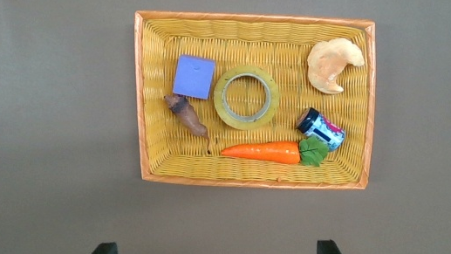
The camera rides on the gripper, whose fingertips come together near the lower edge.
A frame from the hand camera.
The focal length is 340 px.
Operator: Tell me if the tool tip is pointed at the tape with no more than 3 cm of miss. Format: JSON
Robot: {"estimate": false}
